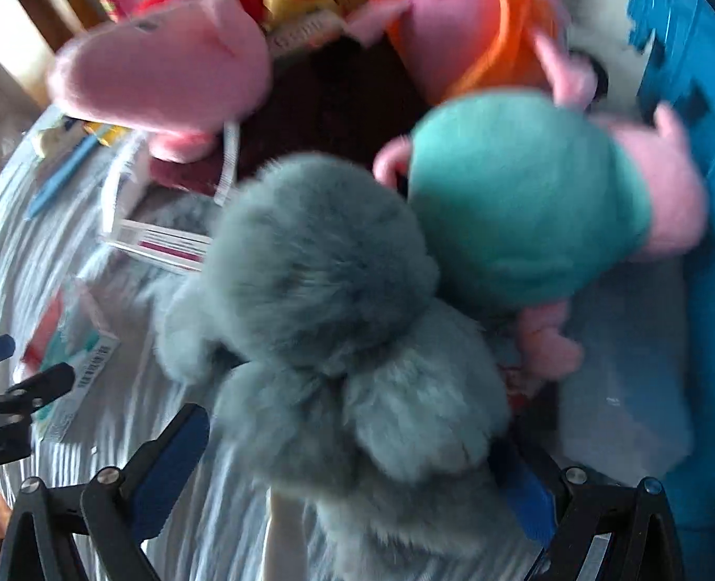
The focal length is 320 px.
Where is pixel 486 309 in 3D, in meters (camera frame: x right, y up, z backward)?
(0.047, -0.006, -0.112)

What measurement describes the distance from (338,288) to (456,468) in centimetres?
5.5

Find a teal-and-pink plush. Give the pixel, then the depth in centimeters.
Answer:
(539, 197), 9.2 centimeters

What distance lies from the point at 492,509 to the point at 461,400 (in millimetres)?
49

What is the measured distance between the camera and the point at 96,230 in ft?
0.670

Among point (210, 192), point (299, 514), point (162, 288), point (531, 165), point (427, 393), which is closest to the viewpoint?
point (427, 393)

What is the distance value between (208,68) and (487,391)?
0.530 feet

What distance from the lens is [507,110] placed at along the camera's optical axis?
101 millimetres

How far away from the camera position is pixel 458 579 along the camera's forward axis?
0.347ft

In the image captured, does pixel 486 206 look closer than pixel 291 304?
No

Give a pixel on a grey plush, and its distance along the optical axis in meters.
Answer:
(339, 354), 0.080 meters

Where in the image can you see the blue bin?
(706, 118)

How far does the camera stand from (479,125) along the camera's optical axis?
0.340ft

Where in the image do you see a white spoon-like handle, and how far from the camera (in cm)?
[282, 562], 11.5 cm

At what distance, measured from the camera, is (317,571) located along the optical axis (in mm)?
113

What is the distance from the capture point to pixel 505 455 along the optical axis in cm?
8.2

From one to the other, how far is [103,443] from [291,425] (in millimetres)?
172

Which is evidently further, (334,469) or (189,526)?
(189,526)

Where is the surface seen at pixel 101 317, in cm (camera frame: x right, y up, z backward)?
(-17.7, -1.5, -17.2)

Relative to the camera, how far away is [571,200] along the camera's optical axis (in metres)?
0.091

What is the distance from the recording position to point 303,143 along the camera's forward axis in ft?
0.468
